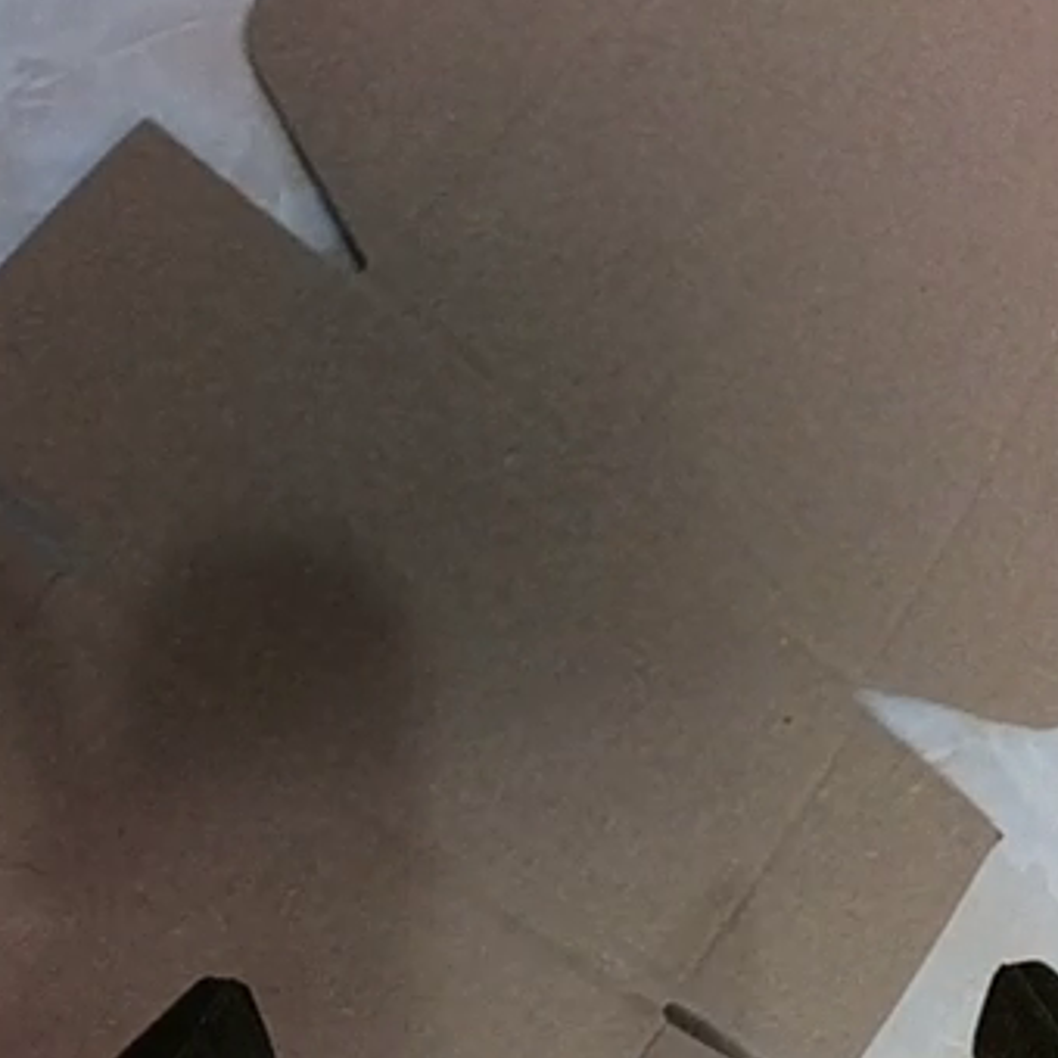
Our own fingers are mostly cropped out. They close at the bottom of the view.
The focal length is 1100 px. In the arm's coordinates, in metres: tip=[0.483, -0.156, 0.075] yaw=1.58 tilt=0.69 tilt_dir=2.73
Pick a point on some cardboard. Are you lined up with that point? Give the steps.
Cardboard: at (773, 166)
Where the gripper would land, going straight down: (481, 901)
Offset right in the image ≈ 0.052 m
Offset up in the image ≈ 0.121 m
Image right, in the arm's axes = (cos(yaw), sin(yaw)) = (cos(1.58), sin(1.58)) = (-0.009, 1.000)
Image up, in the arm's axes = (-sin(yaw), cos(yaw)) = (-1.000, -0.009)
Move = offset right × image right + offset up × image up = 0.052 × (-0.009, 1.000) + 0.121 × (-1.000, -0.009) = (-0.121, 0.051) m
New position = tip + move = (0.483, -0.156) + (-0.121, 0.051) = (0.362, -0.105) m
Distance to move = √((-0.121)² + 0.051²) = 0.131 m
Lined up (within 0.02 m)? 0.131 ≥ 0.02, so no
